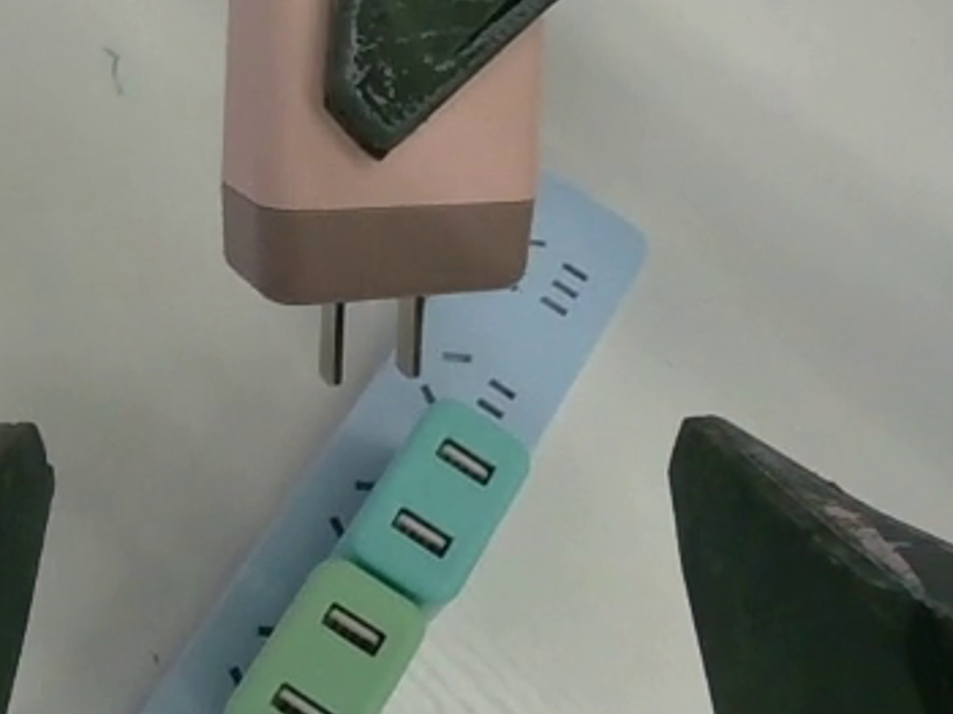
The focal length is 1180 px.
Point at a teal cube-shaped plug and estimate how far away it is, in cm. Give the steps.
Location: (439, 500)
Edge pixels: (389, 583), (491, 422)
Size in the image = sqrt((491 - 389)^2 + (583 - 422)^2) = 191 px
Physical size ≈ 4.0 cm
Depth = focal length * physical size / size in the image = 1180 * 4.0 / 191 = 24.7 cm
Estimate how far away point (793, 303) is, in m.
0.36
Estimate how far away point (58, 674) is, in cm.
28.4
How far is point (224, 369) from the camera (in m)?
0.32
